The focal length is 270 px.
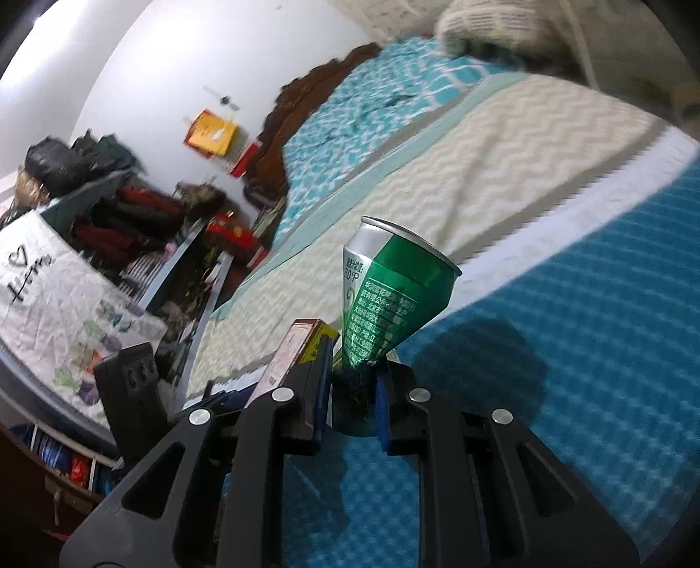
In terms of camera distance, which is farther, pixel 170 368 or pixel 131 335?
pixel 170 368

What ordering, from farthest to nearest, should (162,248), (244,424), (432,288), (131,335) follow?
(162,248)
(131,335)
(432,288)
(244,424)

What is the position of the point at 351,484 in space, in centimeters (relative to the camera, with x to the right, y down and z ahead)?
(0.2, 15.7, 16.3)

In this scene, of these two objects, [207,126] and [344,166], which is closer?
[344,166]

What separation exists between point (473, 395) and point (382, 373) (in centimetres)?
9.1

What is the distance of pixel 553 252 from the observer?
0.148 m

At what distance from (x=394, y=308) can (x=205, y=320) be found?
155.3 centimetres

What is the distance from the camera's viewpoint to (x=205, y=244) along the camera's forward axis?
202.5cm

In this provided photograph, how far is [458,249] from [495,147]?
0.522 feet

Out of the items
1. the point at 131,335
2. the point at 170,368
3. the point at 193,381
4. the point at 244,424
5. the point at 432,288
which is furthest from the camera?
the point at 170,368

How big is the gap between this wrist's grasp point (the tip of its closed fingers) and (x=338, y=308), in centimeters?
20.1

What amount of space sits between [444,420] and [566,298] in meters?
0.125

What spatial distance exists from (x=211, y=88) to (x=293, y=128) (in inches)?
34.72

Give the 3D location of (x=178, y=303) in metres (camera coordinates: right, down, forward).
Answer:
(-1.106, 0.147, 1.493)

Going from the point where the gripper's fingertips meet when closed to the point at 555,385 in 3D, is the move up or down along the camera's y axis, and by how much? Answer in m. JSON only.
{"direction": "down", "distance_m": 0.021}

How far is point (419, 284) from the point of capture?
9.5 cm

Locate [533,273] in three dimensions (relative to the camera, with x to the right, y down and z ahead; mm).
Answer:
(128, -5, 155)

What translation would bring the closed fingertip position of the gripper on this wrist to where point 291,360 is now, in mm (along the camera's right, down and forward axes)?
(-49, 29, 81)

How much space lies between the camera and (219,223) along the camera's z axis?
78.63 inches

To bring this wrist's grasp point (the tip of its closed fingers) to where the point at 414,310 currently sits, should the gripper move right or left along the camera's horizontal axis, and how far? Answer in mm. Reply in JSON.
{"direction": "right", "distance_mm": 22}

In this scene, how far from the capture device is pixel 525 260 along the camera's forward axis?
166 millimetres

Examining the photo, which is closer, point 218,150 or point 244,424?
point 244,424

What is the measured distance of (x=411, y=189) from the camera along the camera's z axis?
0.367m

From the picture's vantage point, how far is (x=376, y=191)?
46.0 cm

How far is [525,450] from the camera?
52mm

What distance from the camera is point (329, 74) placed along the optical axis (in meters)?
1.748

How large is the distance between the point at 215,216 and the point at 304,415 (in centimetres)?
232.2
